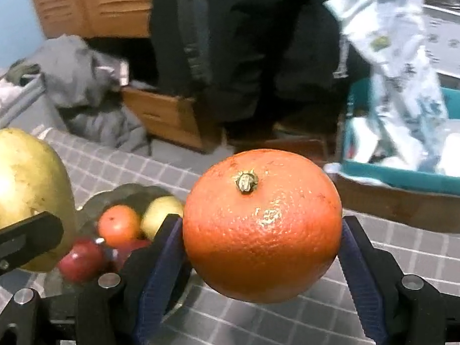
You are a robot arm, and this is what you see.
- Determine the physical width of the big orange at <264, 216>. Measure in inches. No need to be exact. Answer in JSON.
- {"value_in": 2}
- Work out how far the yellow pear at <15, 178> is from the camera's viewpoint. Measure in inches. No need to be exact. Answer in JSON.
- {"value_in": 4}
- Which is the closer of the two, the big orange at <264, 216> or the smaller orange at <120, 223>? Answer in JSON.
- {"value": "big orange"}
